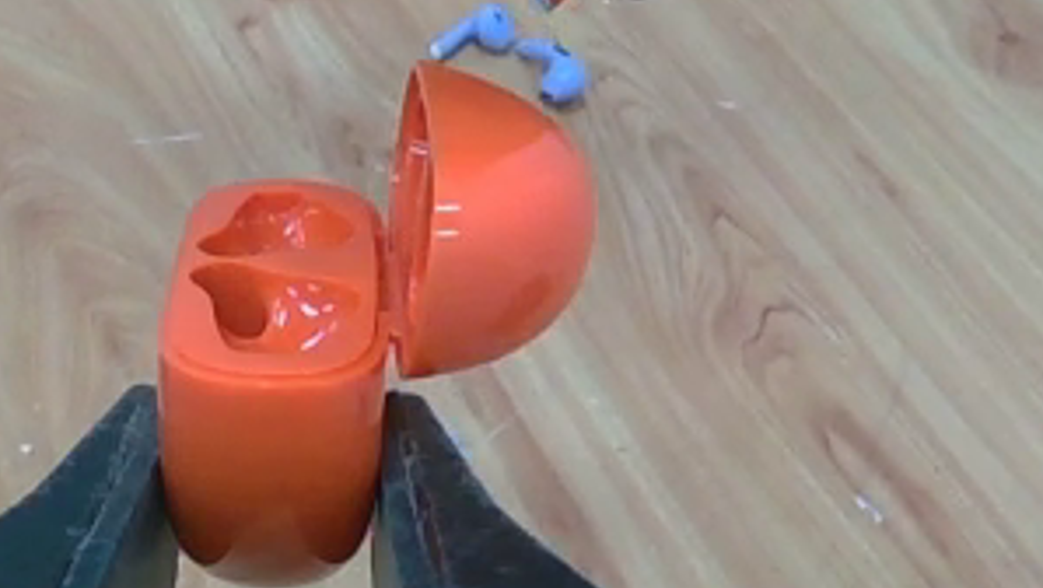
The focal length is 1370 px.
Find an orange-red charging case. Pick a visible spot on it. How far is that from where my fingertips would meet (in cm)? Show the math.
Where the fingertips would meet: pixel (277, 426), depth ≈ 14.9 cm
Orange-red charging case: pixel (295, 288), depth ≈ 12.4 cm
Ahead = object depth - fingertip depth = 12.4 - 14.9 = -2.5 cm
Right of the fingertips ≈ 0.3 cm
Down from the fingertips ≈ -1.6 cm
Distance = √(ahead² + right² + down²) = √((-2.5)² + 0.3² + (-1.6)²) = 3.0 cm
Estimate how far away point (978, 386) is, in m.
0.413
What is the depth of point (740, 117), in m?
0.483
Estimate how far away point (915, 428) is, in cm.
39.9
